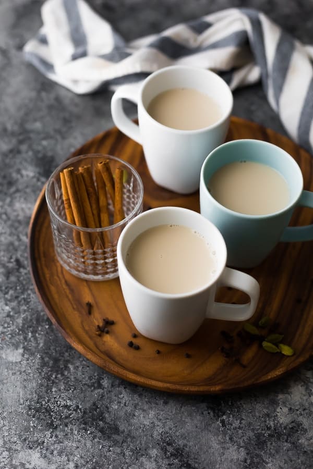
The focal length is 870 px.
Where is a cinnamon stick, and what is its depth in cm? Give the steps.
Pixel: (76, 205)
Edges: (67, 168), (87, 248)
Size in pixels = sqrt((87 - 67)^2 + (248 - 168)^2) = 82 px
Physical size ≈ 7.2 cm
Depth = focal length * physical size / size in pixels = 870 * 7.2 / 82 = 76.4 cm
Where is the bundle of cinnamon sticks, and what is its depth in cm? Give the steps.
Pixel: (92, 200)
Edges: (90, 248), (96, 163)
Size in pixels = sqrt((96 - 90)^2 + (248 - 163)^2) = 85 px
Physical size ≈ 7.5 cm
Depth = focal length * physical size / size in pixels = 870 * 7.5 / 85 = 76.8 cm
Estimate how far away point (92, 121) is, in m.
0.942
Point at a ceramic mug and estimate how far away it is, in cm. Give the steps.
Pixel: (186, 305)
Edges: (128, 224), (232, 320)
Size in pixels = sqrt((232 - 128)^2 + (320 - 224)^2) = 142 px
Physical size ≈ 11.3 cm
Depth = focal length * physical size / size in pixels = 870 * 11.3 / 142 = 69.2 cm
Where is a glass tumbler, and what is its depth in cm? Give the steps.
Pixel: (97, 238)
Edges: (81, 278), (105, 155)
Size in pixels = sqrt((105 - 81)^2 + (278 - 155)^2) = 125 px
Physical size ≈ 11.1 cm
Depth = focal length * physical size / size in pixels = 870 * 11.1 / 125 = 77.3 cm
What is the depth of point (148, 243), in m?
0.714
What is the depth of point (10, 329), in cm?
77.9
